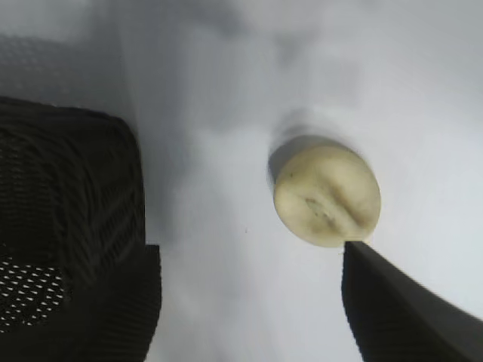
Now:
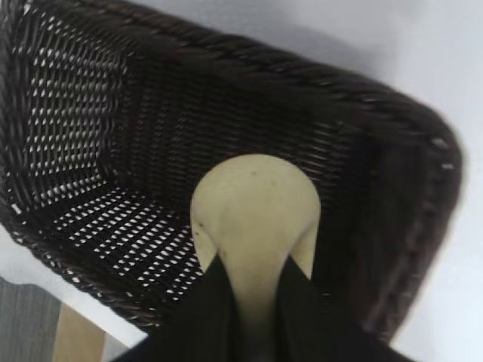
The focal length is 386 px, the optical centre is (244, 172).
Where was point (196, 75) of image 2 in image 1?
out of view
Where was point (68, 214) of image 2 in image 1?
out of view
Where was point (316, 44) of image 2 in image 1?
[34, 23]
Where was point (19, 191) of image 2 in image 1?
out of view
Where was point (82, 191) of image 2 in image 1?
out of view
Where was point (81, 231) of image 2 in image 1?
out of view
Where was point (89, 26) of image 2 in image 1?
out of view
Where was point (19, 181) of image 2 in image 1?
out of view
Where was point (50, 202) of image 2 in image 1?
out of view
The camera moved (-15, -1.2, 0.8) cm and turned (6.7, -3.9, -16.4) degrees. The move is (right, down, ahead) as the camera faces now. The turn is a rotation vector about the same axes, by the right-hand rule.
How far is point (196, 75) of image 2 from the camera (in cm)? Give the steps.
Same point in image 1: out of view, so can't triangulate
Estimated depth: about 31.2 cm
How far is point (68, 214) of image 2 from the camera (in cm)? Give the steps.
Same point in image 1: out of view, so can't triangulate
Estimated depth: about 31.0 cm
